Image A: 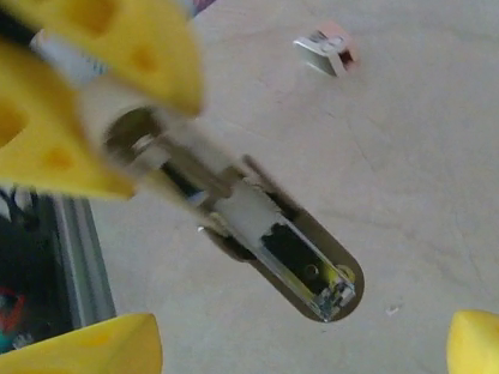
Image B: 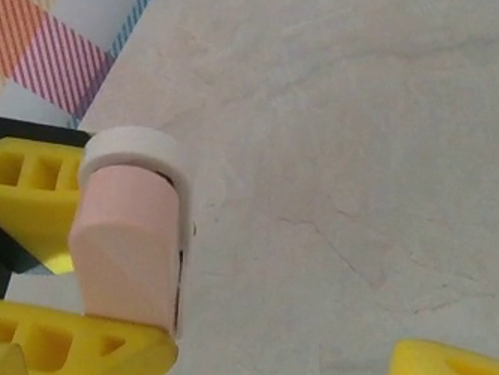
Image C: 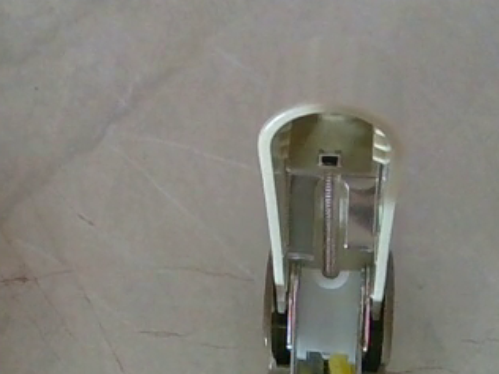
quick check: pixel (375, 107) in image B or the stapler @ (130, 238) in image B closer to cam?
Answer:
Closer: the stapler @ (130, 238) in image B
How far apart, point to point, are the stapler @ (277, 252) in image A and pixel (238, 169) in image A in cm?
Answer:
They're about 3.1 centimeters apart.
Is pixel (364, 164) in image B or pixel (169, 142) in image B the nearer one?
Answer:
Pixel (169, 142) in image B sits closer.
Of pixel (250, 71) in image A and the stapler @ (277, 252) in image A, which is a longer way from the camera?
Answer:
pixel (250, 71) in image A
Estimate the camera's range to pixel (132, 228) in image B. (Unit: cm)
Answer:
Approximately 11.9 centimeters.
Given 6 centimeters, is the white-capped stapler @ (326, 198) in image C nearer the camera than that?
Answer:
no
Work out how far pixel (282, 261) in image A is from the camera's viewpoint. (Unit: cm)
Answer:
16.1 centimeters, roughly.
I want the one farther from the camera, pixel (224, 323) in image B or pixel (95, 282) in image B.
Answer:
The farther one is pixel (224, 323) in image B.
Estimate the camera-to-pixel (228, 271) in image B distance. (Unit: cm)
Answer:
It's about 39.2 centimeters away.
